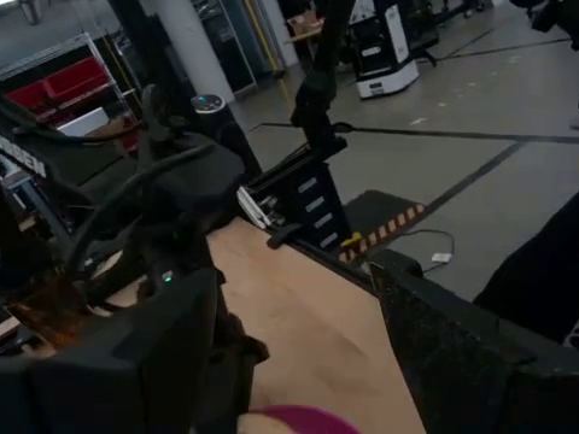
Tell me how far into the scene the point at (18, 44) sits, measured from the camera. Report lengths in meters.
4.16
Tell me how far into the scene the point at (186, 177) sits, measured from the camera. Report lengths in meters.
0.28
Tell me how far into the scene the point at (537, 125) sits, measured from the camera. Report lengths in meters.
2.52
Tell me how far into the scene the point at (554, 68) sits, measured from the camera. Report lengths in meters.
3.24
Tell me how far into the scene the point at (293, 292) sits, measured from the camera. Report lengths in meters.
0.49
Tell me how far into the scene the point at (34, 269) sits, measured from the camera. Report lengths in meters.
0.57
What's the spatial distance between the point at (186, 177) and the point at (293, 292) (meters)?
0.26
